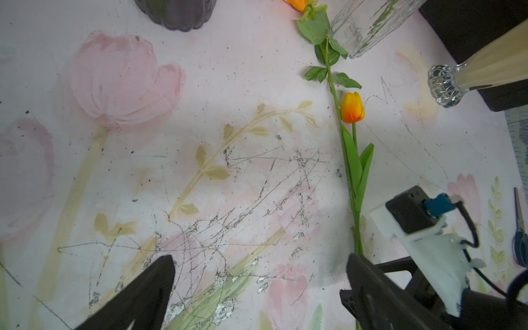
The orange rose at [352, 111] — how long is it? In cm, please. 4.3cm
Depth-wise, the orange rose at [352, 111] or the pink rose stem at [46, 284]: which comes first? the pink rose stem
